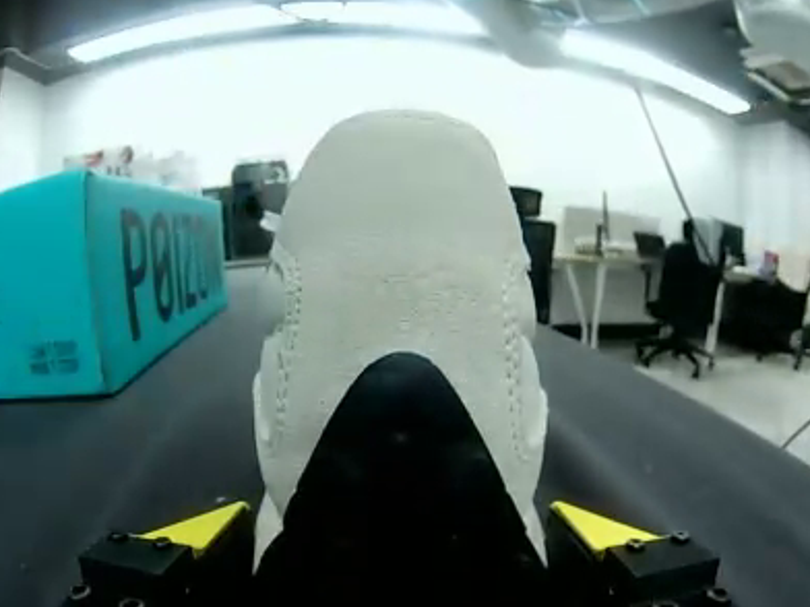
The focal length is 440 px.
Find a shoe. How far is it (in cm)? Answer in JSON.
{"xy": [397, 250], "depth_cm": 10.3}
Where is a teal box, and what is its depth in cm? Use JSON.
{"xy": [54, 285], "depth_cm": 22.3}
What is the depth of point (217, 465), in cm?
18.0
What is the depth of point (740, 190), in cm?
339.4
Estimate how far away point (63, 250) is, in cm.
21.8
